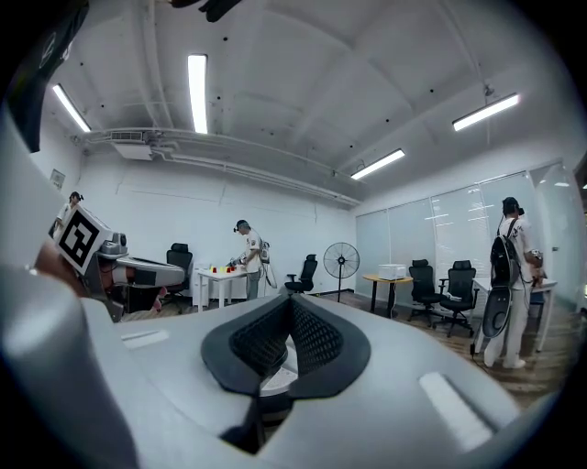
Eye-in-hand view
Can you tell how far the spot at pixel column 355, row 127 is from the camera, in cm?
259.8 cm

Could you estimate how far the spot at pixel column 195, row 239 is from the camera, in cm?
263.2 cm

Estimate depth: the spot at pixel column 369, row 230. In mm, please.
3920 mm

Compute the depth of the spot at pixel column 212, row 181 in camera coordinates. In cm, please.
295.6 cm

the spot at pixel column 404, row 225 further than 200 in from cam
no

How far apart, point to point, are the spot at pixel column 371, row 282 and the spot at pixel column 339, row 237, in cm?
165.6 cm

